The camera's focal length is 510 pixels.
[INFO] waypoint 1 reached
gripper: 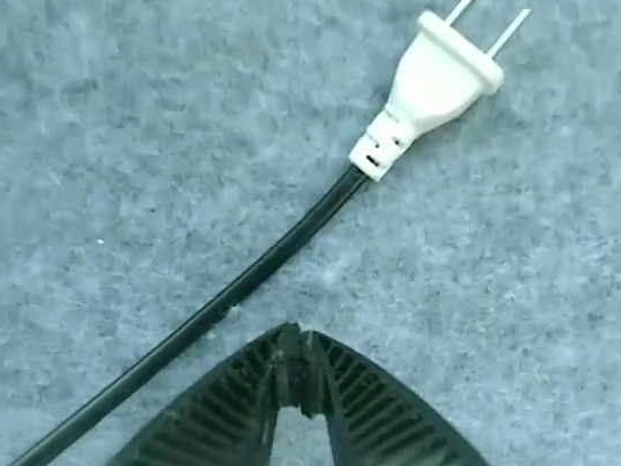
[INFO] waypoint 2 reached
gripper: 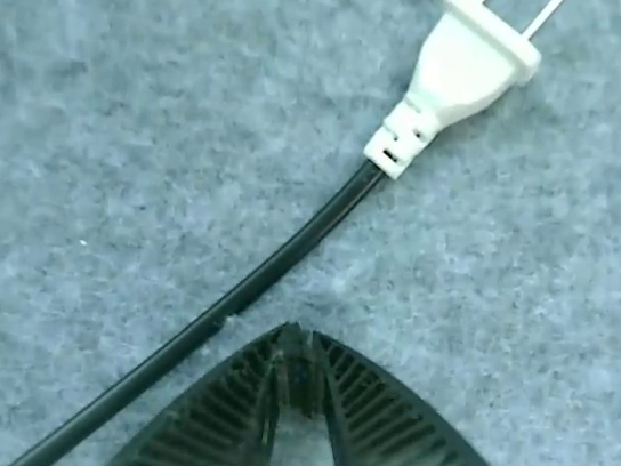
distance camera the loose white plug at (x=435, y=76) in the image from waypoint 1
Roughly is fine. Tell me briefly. About 12 cm from the camera.
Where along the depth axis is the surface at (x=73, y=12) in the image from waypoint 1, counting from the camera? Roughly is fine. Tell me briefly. 14 cm from the camera.
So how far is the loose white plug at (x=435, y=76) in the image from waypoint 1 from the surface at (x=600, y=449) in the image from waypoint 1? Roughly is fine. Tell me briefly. Best guess: 11 cm.
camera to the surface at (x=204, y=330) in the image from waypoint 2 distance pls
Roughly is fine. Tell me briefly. I'd estimate 13 cm.
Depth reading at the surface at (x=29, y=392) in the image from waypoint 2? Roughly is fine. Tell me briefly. Approximately 14 cm.
